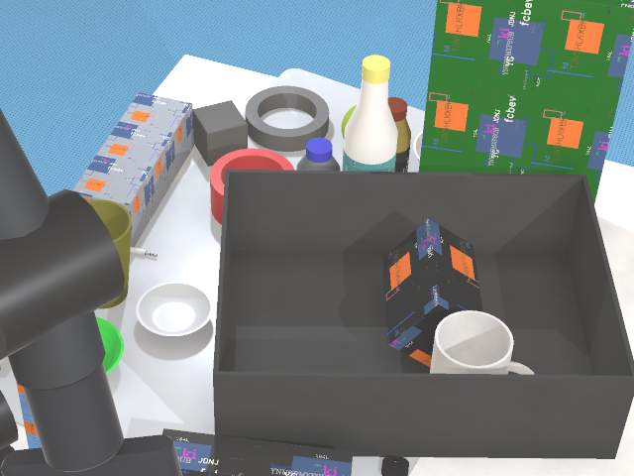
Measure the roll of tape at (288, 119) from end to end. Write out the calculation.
Real size ≈ 10.5 cm
Endpoints: (246, 119), (328, 119)
Size in the image = 328 - 246 = 82 px
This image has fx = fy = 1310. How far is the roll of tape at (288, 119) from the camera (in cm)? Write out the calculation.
Distance from the camera = focal length · real size / size in the image = 1310 · 10.5 / 82 = 167.7 cm
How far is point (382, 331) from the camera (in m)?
1.432
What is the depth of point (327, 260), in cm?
151.3
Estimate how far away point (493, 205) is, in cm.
148.0
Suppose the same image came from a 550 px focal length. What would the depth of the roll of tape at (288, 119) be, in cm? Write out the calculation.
Distance from the camera = focal length · real size / size in the image = 550 · 10.5 / 82 = 70.4 cm
